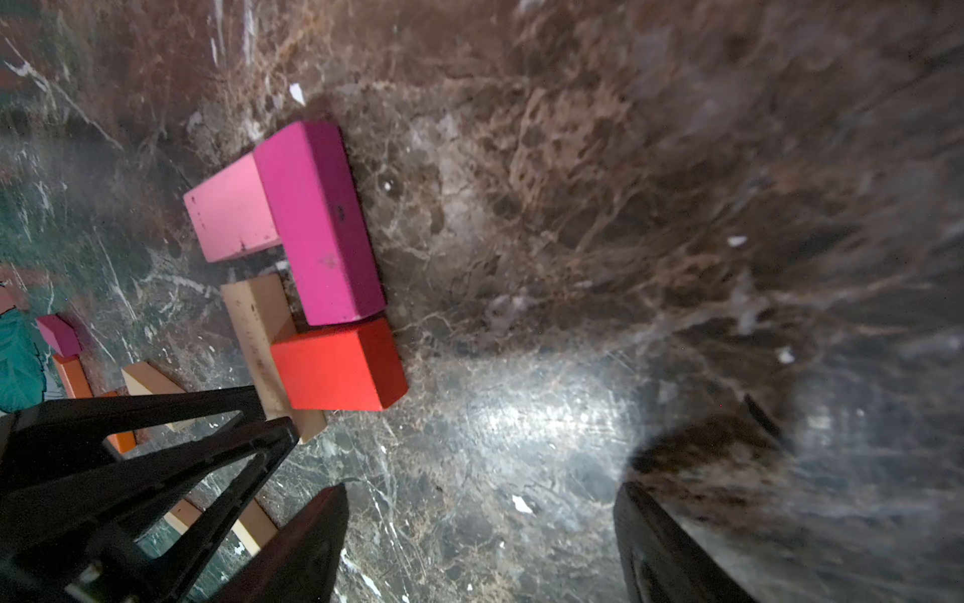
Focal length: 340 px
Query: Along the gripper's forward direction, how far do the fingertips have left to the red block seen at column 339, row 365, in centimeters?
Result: 4.1 cm
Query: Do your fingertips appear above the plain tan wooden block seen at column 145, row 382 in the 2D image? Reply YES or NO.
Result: NO
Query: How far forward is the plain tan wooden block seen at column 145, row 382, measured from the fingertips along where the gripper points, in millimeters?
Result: 148 mm
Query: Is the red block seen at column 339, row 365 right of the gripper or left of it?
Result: left
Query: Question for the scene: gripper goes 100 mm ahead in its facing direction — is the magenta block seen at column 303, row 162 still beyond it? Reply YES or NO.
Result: NO
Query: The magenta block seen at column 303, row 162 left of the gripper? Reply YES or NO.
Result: YES
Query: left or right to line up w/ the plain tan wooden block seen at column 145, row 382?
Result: left
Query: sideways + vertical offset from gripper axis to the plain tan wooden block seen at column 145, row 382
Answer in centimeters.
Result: 26.1 cm to the left, 7.7 cm down
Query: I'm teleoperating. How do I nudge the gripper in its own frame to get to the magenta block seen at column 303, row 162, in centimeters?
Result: 5.5 cm to the left, 7.9 cm up, 5.1 cm forward
